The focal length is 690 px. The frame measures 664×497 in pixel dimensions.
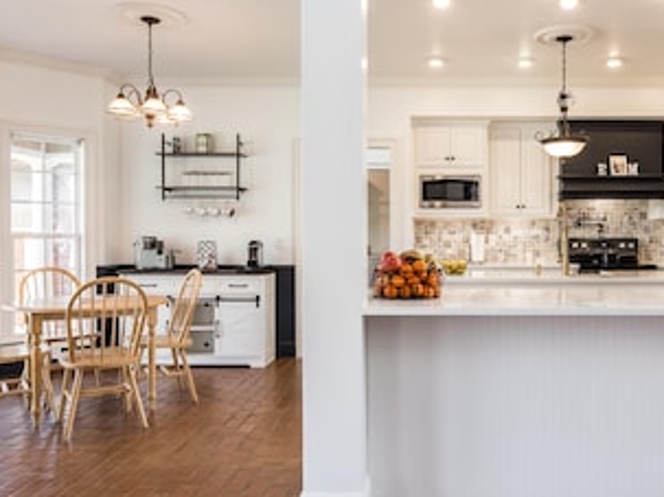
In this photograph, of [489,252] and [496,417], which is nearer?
[496,417]

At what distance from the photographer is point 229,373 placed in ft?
19.5

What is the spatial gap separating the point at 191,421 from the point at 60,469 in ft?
3.10

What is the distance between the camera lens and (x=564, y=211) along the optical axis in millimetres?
6449

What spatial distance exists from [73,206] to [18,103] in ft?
3.13

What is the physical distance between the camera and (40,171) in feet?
20.5

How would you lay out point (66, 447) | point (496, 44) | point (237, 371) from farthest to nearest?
1. point (237, 371)
2. point (496, 44)
3. point (66, 447)

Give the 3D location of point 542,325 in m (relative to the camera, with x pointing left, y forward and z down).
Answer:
(-0.86, 2.71, 0.31)

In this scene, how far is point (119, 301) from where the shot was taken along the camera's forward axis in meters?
4.55

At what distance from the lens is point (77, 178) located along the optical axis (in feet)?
20.9

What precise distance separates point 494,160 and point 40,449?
4.43 m

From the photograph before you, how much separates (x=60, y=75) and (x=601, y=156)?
15.6ft

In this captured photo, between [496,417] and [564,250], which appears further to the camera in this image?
[564,250]

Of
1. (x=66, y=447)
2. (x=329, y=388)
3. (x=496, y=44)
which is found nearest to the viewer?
(x=329, y=388)

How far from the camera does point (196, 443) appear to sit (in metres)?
3.96

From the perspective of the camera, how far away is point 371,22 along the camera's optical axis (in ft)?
15.1

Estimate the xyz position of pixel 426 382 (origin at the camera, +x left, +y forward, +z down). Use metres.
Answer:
(-0.39, 2.78, 0.54)

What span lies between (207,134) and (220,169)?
34 cm

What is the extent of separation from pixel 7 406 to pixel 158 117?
2.25 metres

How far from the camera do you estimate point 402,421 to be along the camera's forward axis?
2807mm

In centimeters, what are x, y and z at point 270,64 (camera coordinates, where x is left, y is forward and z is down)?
(48, 590, -155)

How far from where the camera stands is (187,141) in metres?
6.75
